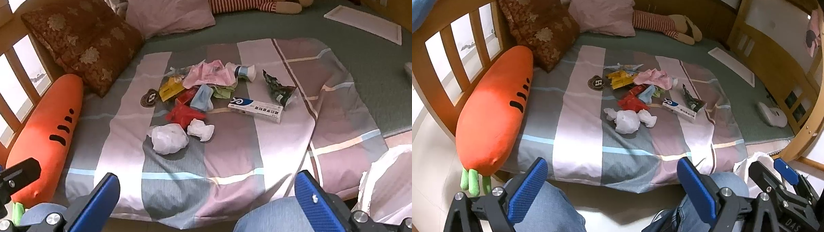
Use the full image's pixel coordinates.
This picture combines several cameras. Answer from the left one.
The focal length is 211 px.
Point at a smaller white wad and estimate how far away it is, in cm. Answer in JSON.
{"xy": [200, 130], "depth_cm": 47.7}
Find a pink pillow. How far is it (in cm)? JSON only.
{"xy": [170, 4], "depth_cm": 101.9}
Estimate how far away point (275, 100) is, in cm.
54.7
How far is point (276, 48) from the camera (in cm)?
75.5
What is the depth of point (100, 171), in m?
0.45
